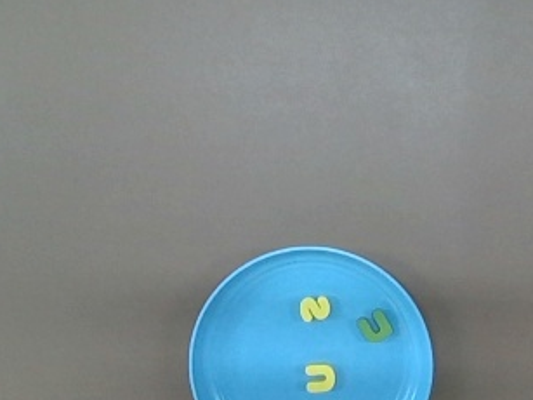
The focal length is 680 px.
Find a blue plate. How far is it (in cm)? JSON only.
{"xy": [311, 388], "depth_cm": 56.1}
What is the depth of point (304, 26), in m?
0.536
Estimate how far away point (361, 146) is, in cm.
54.6
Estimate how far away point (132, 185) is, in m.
0.555
